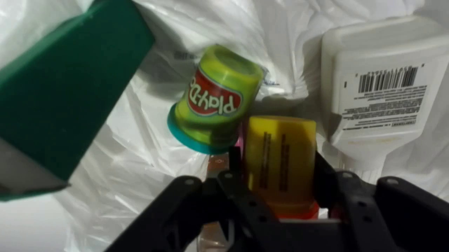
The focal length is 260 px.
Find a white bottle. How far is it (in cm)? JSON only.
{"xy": [382, 94], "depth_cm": 14.3}
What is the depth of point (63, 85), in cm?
9.4
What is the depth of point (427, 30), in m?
0.131
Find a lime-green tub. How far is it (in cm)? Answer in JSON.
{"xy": [219, 98], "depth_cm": 14.4}
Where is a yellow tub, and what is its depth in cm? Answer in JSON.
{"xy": [280, 147], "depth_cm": 13.9}
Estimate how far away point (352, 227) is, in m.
0.083
